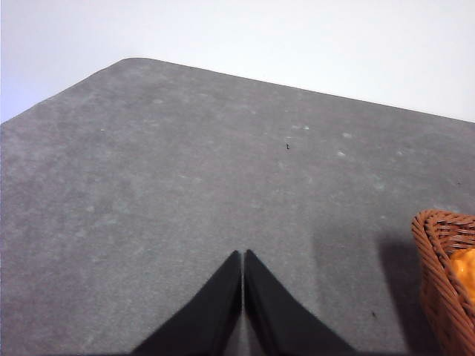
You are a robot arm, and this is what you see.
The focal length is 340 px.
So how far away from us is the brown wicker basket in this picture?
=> Approximately 20 cm.
